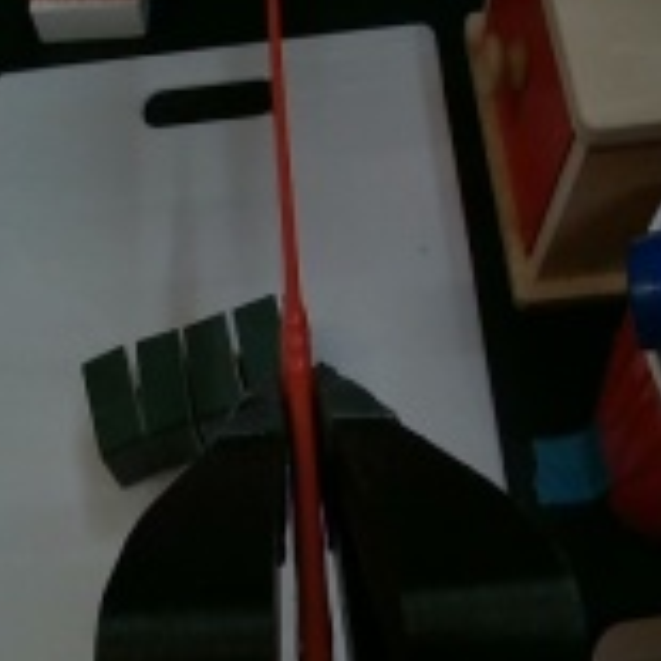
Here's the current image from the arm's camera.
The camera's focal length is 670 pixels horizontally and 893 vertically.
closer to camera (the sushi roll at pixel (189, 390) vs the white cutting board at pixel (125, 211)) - the sushi roll
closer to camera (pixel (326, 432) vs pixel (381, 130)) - pixel (326, 432)
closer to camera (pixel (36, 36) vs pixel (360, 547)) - pixel (360, 547)
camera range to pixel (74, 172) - 386 mm
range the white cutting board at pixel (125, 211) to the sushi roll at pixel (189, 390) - 112 mm
